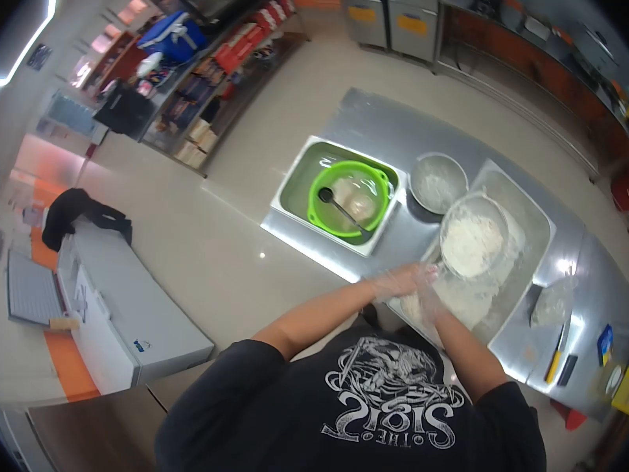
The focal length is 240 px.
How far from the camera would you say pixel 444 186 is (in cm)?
71.1

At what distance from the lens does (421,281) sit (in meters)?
0.497

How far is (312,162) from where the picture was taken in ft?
2.483

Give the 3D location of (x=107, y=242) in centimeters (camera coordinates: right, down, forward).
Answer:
(-238.5, 6.7, 200.9)

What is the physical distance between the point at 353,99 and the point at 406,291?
0.798 meters

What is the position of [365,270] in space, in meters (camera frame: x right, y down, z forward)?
(0.163, 0.108, 0.751)

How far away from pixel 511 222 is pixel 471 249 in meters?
0.308

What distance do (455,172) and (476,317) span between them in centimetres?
48.7

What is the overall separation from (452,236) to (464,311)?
289 mm

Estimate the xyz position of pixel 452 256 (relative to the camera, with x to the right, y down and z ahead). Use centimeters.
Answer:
(35.6, 5.2, 54.9)

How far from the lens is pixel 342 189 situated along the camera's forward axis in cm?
72.5

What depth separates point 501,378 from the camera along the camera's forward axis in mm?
322

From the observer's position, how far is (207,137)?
6.262 feet

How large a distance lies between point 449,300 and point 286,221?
0.623m

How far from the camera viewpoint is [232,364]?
11.87 inches

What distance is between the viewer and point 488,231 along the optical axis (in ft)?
1.757

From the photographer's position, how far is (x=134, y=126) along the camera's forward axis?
4.179 ft
